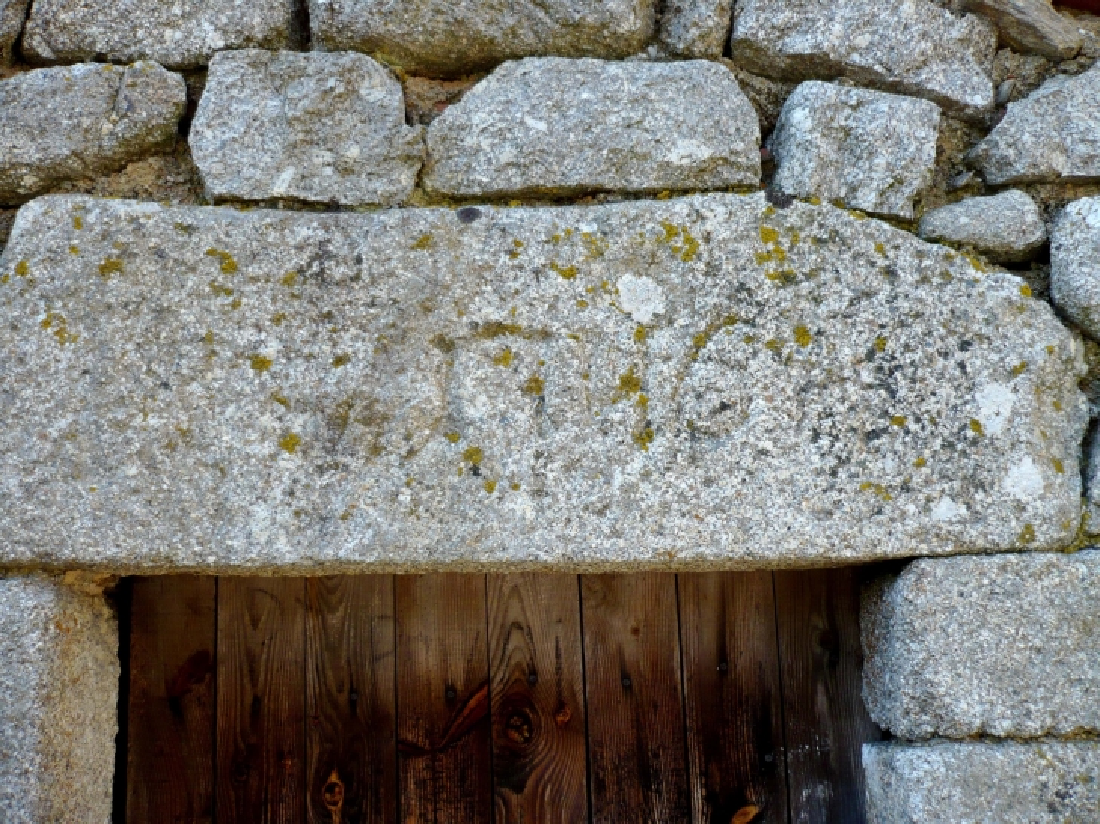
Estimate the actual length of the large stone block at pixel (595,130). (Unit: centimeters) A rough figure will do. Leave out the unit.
40
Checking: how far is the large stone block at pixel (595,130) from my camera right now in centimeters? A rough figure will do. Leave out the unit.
187
